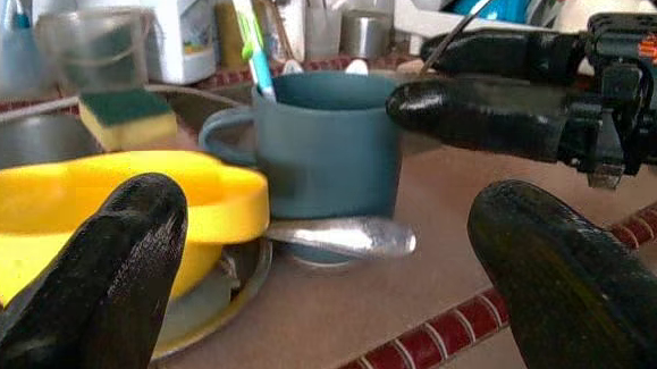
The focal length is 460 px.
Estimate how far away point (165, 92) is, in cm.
55.4
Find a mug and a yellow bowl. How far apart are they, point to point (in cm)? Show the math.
Mug: at (328, 152), depth: about 21.7 cm
Yellow bowl: at (23, 211), depth: about 22.8 cm
Offset across the image: about 15.4 cm
Depth offset = 22.8 - 21.7 = 1.1 cm
Straight-line distance = sqrt(offset across the image^2 + depth offset^2) = sqrt(15.4^2 + 1.1^2) = 15.4 cm
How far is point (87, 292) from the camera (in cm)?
6.1
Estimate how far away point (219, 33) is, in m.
0.66
